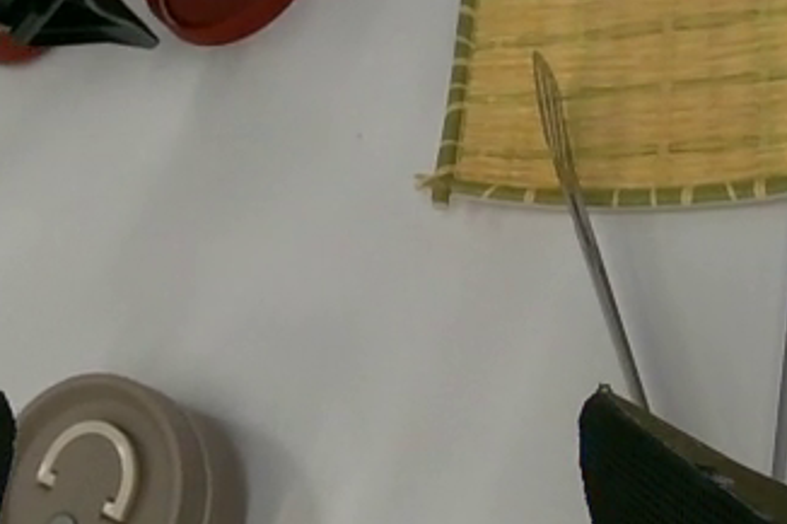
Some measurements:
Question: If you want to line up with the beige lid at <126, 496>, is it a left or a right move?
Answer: left

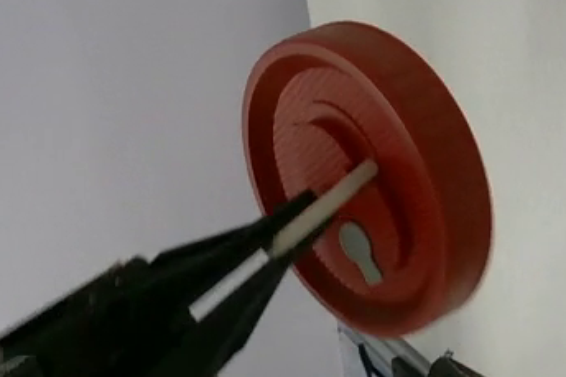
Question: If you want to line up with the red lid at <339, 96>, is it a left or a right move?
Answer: right

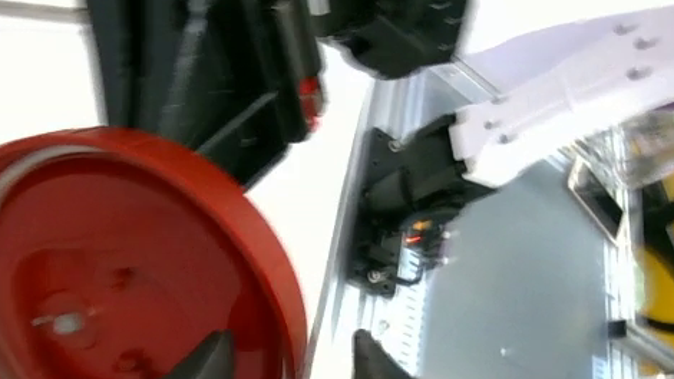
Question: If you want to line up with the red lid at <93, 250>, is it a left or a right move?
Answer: left

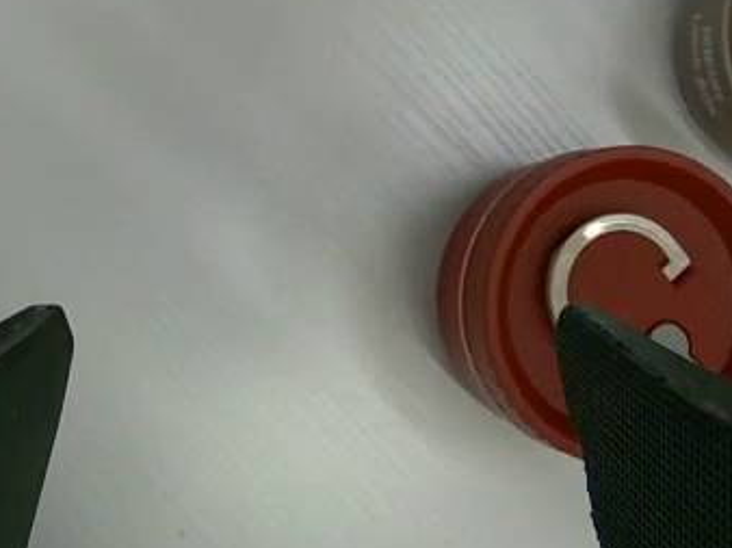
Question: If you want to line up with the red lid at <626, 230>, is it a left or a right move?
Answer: right

